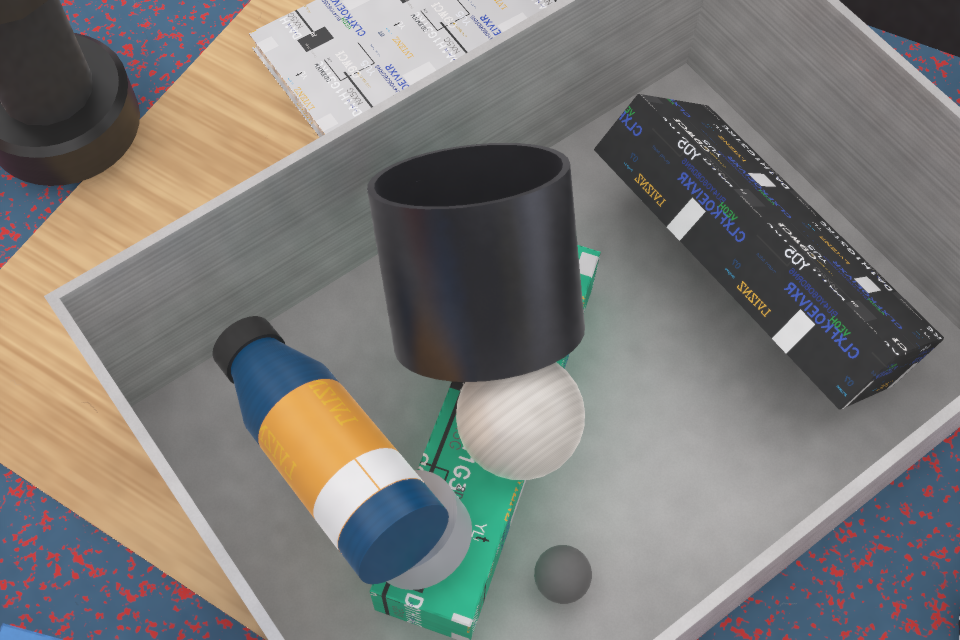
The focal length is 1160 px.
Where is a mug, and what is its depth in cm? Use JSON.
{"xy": [479, 260], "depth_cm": 46.2}
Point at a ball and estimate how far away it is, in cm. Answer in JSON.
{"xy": [522, 422], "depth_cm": 48.4}
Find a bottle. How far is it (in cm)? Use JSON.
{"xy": [330, 453], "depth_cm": 46.5}
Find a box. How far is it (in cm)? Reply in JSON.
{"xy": [768, 248], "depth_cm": 54.0}
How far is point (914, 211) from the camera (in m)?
0.588
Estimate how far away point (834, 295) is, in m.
0.524
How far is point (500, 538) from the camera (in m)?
0.517
